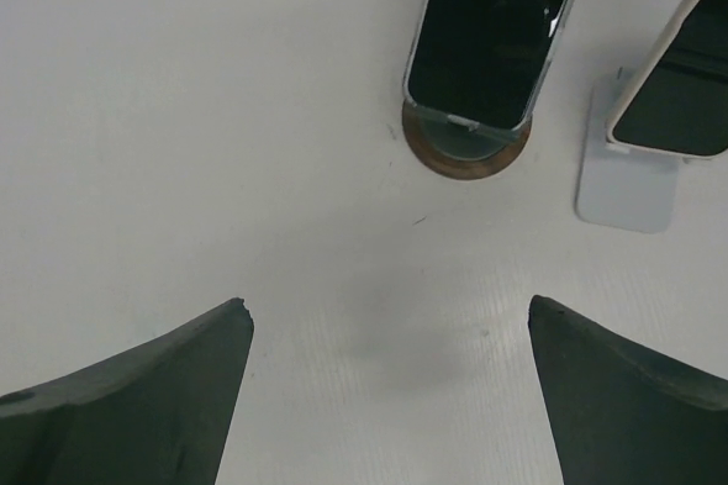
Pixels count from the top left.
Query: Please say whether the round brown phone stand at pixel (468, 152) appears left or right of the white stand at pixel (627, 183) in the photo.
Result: left
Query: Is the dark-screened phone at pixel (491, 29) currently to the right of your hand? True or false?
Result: true
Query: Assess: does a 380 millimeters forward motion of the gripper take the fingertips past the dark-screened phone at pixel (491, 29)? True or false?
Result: true
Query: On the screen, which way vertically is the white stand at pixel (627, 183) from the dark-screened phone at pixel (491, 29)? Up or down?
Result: down
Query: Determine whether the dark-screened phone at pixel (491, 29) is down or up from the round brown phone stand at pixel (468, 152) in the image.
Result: up
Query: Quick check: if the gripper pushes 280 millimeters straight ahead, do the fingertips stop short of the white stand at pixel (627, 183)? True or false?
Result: false
